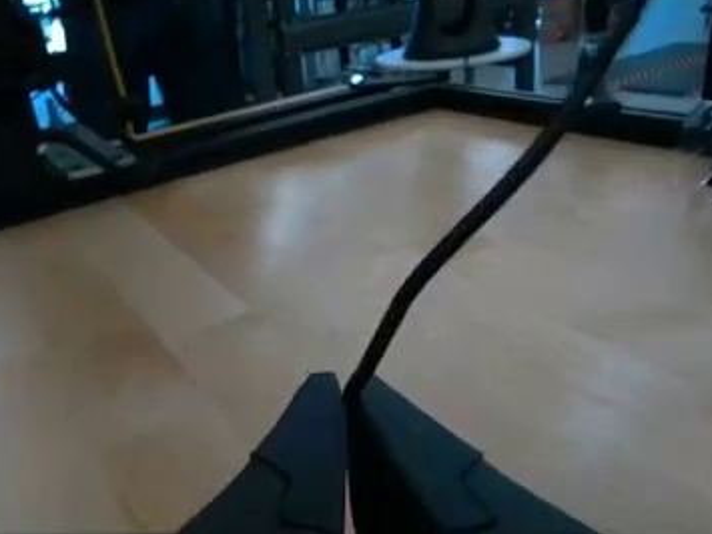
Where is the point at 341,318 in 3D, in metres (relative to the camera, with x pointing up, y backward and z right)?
(-0.022, -0.276, -0.007)

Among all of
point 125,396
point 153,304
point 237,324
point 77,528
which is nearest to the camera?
point 77,528

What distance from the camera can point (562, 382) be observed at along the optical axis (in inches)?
8.93

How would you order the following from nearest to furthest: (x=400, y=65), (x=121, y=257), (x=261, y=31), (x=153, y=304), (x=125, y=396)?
(x=125, y=396), (x=153, y=304), (x=121, y=257), (x=400, y=65), (x=261, y=31)

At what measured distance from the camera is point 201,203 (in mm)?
426

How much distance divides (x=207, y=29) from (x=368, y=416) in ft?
5.885

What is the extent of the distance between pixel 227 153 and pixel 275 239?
0.170 metres

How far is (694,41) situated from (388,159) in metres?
4.000

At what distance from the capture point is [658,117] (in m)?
0.438

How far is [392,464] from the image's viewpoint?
0.074 m

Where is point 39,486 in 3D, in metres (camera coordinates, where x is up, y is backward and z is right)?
(-0.070, -0.195, -0.100)

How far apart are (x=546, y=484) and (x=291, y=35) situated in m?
2.220

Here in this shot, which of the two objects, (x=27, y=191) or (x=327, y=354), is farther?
(x=27, y=191)

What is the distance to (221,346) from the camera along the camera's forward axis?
0.263m

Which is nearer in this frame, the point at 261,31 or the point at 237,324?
the point at 237,324

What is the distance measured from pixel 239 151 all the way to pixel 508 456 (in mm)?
371

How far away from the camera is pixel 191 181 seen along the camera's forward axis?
0.475 m

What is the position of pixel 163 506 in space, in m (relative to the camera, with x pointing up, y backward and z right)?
(-0.070, -0.184, -0.056)

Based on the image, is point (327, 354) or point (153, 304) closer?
point (327, 354)

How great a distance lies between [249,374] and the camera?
0.798ft

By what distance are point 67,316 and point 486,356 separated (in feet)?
0.631

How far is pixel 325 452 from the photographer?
0.075 m

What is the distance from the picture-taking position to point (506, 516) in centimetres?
6.2
